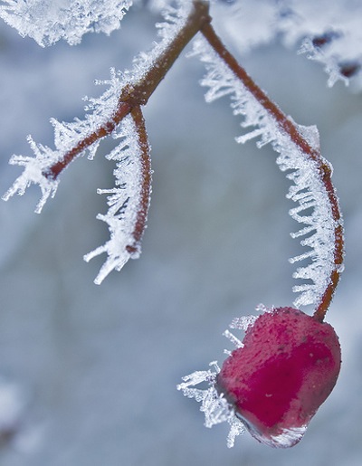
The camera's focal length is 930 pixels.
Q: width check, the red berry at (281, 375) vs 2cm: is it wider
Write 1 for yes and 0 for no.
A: 0
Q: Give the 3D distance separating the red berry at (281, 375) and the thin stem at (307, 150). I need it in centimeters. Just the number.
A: 1.7
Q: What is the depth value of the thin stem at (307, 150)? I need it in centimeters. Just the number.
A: 7.0
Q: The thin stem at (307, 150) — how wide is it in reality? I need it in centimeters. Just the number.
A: 0.1
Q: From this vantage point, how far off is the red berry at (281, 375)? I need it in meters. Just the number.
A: 0.072
